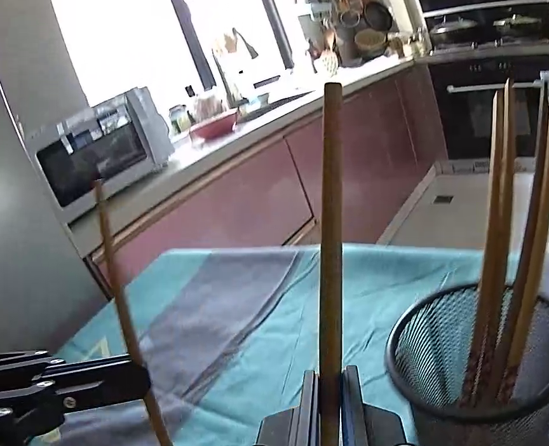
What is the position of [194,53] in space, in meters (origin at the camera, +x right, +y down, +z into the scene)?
(-0.419, -0.859, 1.814)

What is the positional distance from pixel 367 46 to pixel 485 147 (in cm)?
111.1

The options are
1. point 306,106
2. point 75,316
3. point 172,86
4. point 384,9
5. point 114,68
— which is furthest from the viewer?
point 384,9

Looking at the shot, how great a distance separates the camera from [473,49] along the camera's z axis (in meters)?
1.89

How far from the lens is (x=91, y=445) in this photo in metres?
0.30

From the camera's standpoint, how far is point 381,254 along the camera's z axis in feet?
1.30

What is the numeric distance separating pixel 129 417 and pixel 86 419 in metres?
0.07

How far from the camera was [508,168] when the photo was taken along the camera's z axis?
0.549 ft

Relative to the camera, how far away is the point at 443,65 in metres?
2.04

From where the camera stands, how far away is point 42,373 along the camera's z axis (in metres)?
0.16

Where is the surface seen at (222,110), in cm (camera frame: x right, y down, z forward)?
(-23.8, -49.9, 167.4)

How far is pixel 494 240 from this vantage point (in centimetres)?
17.1

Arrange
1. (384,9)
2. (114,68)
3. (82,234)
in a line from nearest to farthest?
(82,234) → (114,68) → (384,9)

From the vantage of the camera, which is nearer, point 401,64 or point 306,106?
point 306,106

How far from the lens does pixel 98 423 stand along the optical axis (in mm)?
331

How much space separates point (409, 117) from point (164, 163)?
5.129 ft

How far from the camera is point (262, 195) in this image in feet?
3.79

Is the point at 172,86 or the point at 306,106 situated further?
the point at 172,86

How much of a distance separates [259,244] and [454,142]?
170.8cm

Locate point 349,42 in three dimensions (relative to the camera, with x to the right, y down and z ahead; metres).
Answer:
(0.479, -1.289, 2.518)

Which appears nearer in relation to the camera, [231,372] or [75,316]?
[231,372]

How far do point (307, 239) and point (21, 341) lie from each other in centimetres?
95.4

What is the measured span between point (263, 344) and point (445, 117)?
2.27 metres
